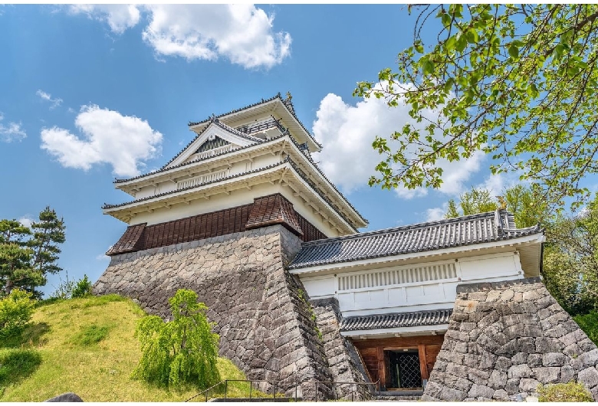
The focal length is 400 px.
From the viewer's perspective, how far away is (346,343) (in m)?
12.0

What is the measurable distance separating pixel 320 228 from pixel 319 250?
4.02 m

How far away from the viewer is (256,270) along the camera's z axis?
1409 centimetres

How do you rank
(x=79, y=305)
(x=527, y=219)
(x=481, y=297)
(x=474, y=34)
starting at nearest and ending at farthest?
(x=474, y=34) < (x=481, y=297) < (x=79, y=305) < (x=527, y=219)

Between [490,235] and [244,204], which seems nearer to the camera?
[490,235]

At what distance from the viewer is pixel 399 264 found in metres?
12.7

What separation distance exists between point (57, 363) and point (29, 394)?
4.66 feet

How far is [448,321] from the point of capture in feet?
35.9

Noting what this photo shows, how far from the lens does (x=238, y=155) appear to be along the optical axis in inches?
682

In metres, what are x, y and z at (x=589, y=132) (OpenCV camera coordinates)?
(4.74, -1.15, 6.46)

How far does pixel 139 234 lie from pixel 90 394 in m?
10.2

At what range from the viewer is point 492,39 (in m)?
4.61

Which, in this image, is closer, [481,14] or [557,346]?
[481,14]

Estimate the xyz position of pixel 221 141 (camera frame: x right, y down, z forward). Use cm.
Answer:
(-373, -299, 1916)

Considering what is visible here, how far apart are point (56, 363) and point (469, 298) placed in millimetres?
11400

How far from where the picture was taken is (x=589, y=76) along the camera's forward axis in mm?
5828

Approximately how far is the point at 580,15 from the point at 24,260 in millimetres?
32109

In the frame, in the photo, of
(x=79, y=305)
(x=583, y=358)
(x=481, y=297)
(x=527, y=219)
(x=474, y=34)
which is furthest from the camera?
(x=527, y=219)

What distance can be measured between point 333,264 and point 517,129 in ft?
24.7

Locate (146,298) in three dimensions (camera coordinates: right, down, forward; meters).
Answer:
(-6.02, 3.77, 15.63)

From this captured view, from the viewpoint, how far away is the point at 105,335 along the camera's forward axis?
41.7ft

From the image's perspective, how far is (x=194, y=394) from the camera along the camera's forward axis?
8812 mm

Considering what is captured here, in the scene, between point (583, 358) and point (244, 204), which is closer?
point (583, 358)
